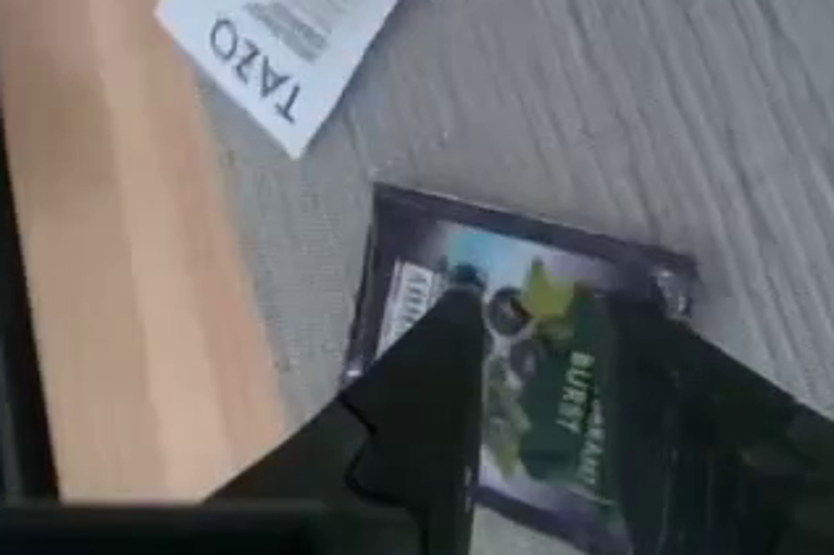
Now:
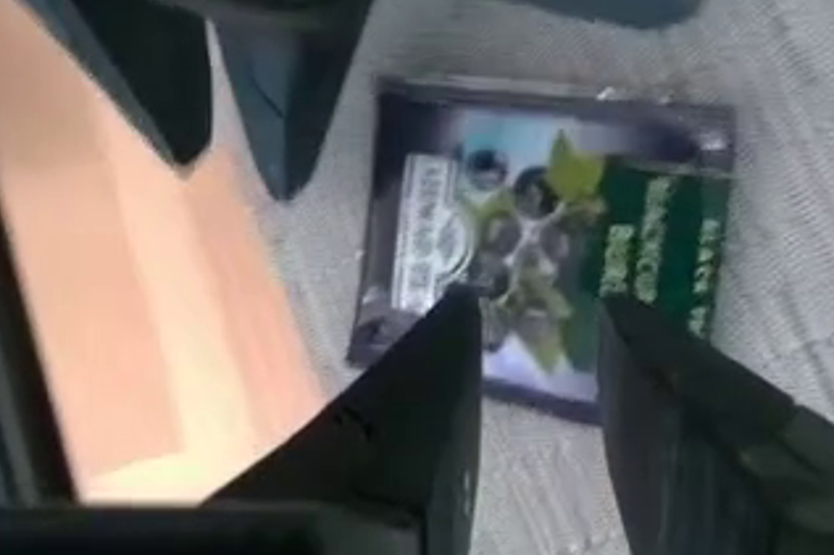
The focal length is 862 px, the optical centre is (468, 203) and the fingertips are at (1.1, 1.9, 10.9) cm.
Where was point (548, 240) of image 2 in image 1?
[516, 356]
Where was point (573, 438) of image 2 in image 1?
[531, 543]
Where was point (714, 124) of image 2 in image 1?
[676, 269]
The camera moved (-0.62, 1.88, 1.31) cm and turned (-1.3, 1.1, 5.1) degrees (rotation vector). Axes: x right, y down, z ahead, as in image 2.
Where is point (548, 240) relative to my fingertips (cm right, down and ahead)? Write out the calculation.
In image 1: (516, 356)
Lens distortion: small
Without the rotation = (516, 356) rotated by (1.3, -1.1, -5.1) degrees = (512, 332)
Shift in y = 332 − 240 = 92 px
Pixels from centre = 332 − 203 = 129 px
Depth = (focal length × move down − pixels from centre × move ahead) ÷ shift = (862 × 1.88 − 129 × 1.31) ÷ 92 = (1620.56 − 168.99) ÷ 92 = 1451.57 ÷ 92 = 15.8 cm
Right of the camera = (x − centre x) × depth ÷ focal length = (548 − 468) × 15.8 ÷ 862 = 1.5 cm
Down from the camera = (y − centre y) × depth ÷ focal length = (240 − 203) × 15.8 ÷ 862 = 0.7 cm
From the fingertips = (right, down, depth) − fingertips = (1.5, 0.7, 15.8) − (1.1, 1.9, 10.9) = (0.4, -1.2, 4.9) cm
Between the fingers? no
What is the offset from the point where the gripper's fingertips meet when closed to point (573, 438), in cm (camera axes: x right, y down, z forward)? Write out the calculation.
In image 1: (531, 543)
Lens distortion: small
Without the rotation = (531, 543) rotated by (1.3, -1.1, -5.1) degrees = (543, 514)
Shift in y = 514 − 438 = 76 px
Pixels from centre = 514 − 203 = 311 px
Depth = (focal length × move down − pixels from centre × move ahead) ÷ shift = (862 × 1.88 − 311 × 1.31) ÷ 76 = (1620.56 − 407.41) ÷ 76 = 1213.15 ÷ 76 = 16.0 cm
Right of the camera = (x − centre x) × depth ÷ focal length = (573 − 468) × 16.0 ÷ 862 = 1.9 cm
Down from the camera = (y − centre y) × depth ÷ focal length = (438 − 203) × 16.0 ÷ 862 = 4.4 cm
From the fingertips = (right, down, depth) − fingertips = (1.9, 4.4, 16.0) − (1.1, 1.9, 10.9) = (0.8, 2.5, 5.1) cm
Between the fingers? no
